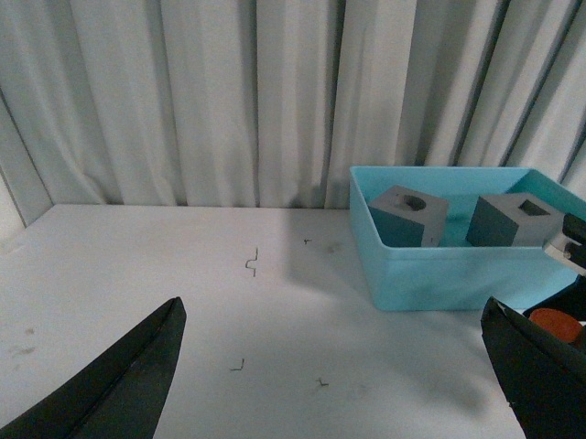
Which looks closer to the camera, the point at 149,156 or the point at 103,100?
the point at 103,100

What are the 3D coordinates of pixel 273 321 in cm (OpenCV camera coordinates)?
(-2.4, 11.8, 44.7)

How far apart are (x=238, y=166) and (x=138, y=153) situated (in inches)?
6.58

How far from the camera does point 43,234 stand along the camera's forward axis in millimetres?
597

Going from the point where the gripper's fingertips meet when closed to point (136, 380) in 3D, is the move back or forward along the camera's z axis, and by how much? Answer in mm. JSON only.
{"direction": "back", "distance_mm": 26}

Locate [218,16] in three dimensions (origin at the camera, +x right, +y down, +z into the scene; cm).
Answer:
(-10.1, -28.2, 49.0)

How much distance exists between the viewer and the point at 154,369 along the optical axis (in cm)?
8.2

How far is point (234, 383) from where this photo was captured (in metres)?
0.373

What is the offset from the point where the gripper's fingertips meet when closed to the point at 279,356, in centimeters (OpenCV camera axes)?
(-2.3, 12.4, 30.2)

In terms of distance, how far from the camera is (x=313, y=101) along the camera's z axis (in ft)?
1.830

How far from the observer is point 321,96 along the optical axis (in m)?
0.553

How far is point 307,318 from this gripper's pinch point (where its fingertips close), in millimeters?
363

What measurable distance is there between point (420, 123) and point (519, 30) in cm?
17.7

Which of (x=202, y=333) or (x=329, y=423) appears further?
(x=202, y=333)

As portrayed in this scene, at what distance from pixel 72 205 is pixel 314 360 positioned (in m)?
0.551

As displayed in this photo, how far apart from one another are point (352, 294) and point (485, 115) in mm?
362

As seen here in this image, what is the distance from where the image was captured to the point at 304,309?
46.4 cm

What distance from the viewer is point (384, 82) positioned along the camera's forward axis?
21.14 inches

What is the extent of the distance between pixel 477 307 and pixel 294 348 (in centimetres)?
24.0

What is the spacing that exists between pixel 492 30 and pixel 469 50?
4.4cm

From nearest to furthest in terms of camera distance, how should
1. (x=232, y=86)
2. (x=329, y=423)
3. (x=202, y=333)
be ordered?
(x=329, y=423) < (x=202, y=333) < (x=232, y=86)

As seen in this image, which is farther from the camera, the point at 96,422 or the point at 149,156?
the point at 149,156

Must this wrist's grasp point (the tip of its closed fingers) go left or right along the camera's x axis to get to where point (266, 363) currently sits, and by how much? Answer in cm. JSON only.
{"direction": "left", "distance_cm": 3.7}

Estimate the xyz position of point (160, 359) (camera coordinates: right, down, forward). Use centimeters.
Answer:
(-3.1, 3.2, 8.5)

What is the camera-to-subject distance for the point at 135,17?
0.497 m

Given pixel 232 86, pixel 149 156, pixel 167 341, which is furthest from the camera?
pixel 149 156

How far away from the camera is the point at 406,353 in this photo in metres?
0.408
